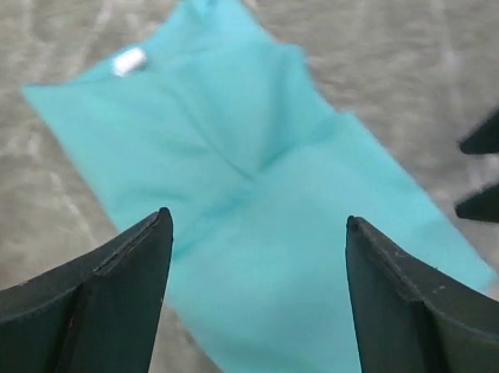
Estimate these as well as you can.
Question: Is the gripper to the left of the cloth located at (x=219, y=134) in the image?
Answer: No.

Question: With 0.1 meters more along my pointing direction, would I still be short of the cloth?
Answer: Yes.

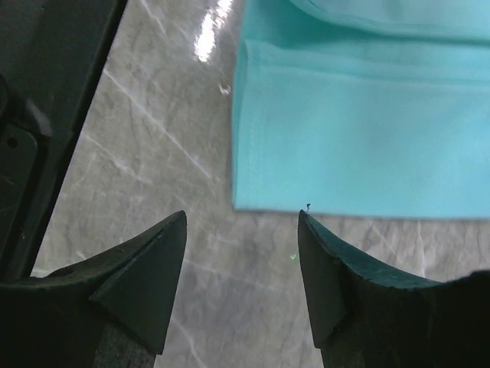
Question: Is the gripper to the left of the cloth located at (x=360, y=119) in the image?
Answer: Yes.

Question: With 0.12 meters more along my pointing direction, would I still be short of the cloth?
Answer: No.

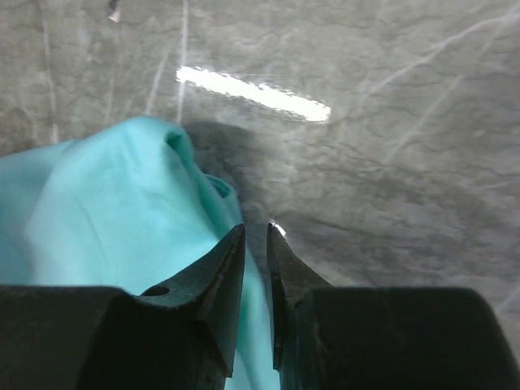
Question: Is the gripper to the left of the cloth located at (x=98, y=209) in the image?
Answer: No.

